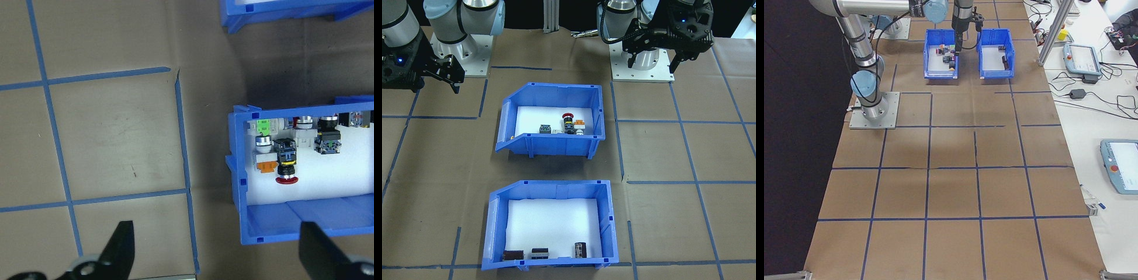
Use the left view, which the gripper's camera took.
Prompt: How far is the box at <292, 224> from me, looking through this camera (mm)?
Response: 437 mm

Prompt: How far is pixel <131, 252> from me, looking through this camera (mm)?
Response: 136 mm

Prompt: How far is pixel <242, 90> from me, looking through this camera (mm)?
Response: 501 mm

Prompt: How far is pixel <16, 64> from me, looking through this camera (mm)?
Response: 489 mm

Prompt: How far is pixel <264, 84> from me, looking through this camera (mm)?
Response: 499 mm

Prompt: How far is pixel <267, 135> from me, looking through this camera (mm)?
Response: 462 mm

